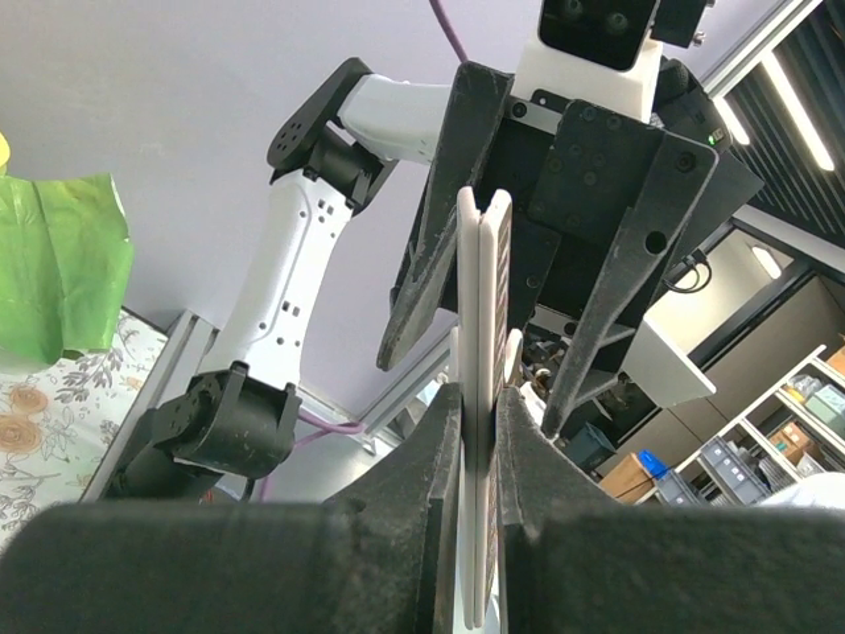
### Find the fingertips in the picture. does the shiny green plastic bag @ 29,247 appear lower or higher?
Higher

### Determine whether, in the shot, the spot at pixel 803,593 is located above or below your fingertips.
Below

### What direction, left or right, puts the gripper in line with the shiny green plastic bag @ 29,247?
Left

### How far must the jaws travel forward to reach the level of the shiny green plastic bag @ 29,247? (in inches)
4.8 in

